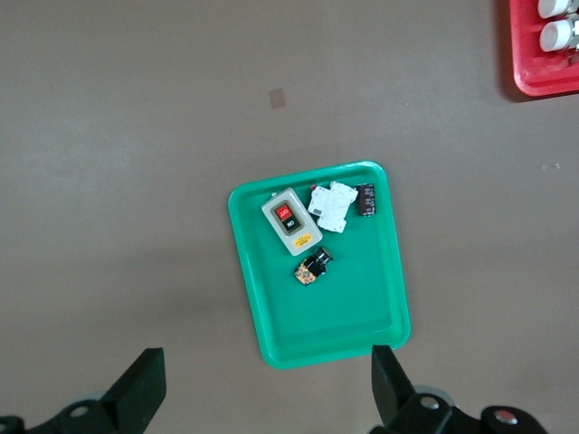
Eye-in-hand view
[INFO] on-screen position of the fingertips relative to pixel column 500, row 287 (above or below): below
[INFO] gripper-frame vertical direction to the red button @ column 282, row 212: up
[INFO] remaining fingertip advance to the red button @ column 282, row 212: 38.9cm
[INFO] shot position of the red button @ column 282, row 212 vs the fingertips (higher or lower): higher
